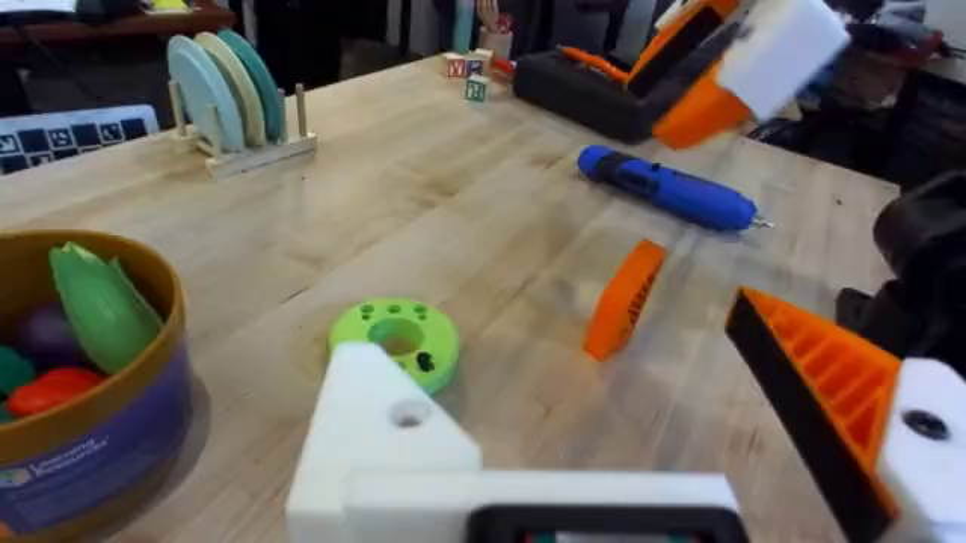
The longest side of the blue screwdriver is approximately 21 centimetres.
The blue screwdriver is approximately 5 centimetres in width.
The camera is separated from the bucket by 23 centimetres.
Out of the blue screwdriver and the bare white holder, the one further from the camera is the blue screwdriver.
